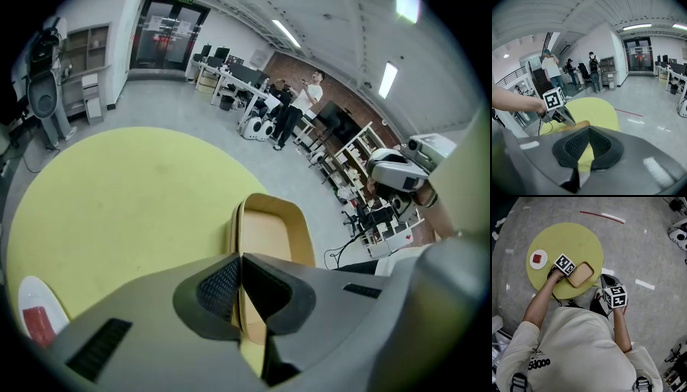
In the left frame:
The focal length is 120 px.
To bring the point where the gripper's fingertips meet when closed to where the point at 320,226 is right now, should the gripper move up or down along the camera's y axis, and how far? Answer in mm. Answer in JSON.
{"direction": "down", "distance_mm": 448}

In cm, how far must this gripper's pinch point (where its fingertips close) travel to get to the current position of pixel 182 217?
10.0

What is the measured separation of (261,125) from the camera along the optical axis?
1.805 meters

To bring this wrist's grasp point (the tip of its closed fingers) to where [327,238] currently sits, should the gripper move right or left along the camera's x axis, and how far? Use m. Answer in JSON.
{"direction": "right", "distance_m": 1.381}

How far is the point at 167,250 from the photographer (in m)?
0.116

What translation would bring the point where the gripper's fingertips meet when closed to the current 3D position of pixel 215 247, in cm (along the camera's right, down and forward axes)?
(-4.5, 1.5, 3.7)

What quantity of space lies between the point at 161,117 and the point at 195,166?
1.852m

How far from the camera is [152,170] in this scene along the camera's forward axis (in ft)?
0.523

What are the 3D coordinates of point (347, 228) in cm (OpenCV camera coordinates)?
(251.5, 78.0, 217.9)

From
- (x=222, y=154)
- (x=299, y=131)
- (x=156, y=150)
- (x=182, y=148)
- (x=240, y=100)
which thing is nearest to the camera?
(x=156, y=150)

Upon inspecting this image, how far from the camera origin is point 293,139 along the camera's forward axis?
3.386 m

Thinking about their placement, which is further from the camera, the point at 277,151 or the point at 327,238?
the point at 277,151

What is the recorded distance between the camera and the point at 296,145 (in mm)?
3176

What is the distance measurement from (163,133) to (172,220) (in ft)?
0.707

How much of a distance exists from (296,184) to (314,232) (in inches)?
34.39

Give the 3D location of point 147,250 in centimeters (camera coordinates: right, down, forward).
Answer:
(-11.2, 6.3, 10.5)

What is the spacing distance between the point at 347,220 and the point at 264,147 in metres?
2.757

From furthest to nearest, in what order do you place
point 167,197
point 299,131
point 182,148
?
point 299,131 → point 182,148 → point 167,197

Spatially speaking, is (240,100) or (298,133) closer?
(240,100)

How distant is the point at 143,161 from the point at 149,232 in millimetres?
128

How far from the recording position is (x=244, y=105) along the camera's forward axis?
9.262 feet

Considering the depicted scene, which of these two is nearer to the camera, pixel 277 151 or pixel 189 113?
pixel 189 113

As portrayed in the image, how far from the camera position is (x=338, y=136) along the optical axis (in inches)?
106.58

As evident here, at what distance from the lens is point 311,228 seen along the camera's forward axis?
1.521 metres

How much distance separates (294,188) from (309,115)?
10.163ft

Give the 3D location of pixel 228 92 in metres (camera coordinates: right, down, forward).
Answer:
(-0.458, -3.455, 3.079)

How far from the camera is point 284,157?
2.271 metres
